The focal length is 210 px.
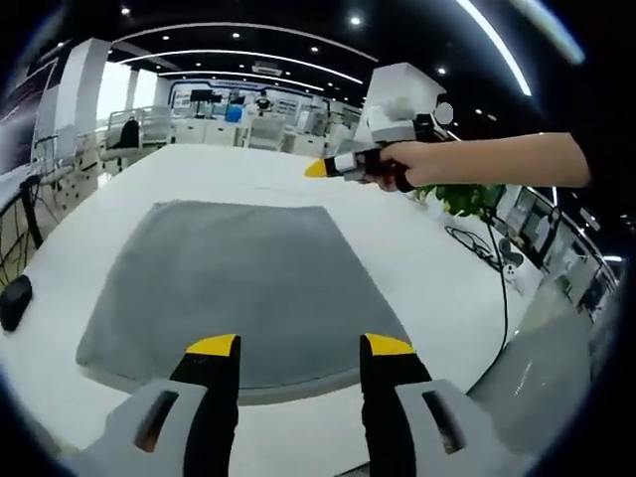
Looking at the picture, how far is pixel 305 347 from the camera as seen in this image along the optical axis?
19.0cm

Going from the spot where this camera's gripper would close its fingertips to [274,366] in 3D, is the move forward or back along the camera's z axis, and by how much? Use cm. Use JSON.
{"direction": "forward", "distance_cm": 4.1}

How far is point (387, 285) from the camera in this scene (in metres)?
0.32

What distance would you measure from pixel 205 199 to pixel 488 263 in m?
0.88

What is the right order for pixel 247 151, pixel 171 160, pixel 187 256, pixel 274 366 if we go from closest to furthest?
pixel 274 366 → pixel 187 256 → pixel 171 160 → pixel 247 151

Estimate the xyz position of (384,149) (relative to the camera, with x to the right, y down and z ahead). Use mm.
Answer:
(103, -127, 259)

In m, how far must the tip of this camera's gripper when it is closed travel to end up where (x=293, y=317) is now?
0.10

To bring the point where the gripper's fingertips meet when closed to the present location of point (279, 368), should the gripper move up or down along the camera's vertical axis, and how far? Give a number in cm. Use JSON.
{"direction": "down", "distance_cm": 6.4}

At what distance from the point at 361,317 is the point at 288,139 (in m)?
2.79

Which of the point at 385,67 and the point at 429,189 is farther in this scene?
the point at 385,67

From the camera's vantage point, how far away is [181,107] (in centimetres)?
442.3

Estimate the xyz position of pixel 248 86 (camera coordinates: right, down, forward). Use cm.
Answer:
(-174.1, -440.7, 465.3)

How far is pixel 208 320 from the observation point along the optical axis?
186 millimetres

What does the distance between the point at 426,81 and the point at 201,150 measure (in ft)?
12.57

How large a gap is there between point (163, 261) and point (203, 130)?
102.94 inches

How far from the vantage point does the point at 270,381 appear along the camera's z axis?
152 mm

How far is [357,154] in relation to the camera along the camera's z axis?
0.28m

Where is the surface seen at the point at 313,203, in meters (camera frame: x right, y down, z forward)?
(0.009, -0.096, 0.526)

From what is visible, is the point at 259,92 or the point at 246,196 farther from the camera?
the point at 259,92

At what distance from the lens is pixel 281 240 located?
13.37 inches

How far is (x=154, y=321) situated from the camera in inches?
6.28

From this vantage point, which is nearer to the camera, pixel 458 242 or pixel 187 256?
pixel 187 256

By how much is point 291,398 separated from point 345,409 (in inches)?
1.98

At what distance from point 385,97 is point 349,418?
4018 millimetres

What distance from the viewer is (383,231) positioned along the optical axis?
0.49m

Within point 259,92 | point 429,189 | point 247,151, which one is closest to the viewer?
point 429,189

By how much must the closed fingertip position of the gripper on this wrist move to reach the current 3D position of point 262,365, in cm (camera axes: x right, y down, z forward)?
(-4.0, 6.1, 3.8)
